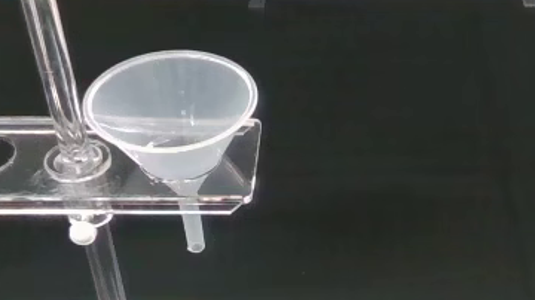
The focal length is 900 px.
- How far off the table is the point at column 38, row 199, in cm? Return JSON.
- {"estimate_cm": 18.1}
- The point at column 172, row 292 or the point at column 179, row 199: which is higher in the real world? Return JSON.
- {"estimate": "point at column 179, row 199"}
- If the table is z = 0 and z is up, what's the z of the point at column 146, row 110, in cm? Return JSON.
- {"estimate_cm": 20.0}
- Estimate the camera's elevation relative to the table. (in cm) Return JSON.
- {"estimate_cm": 49.6}
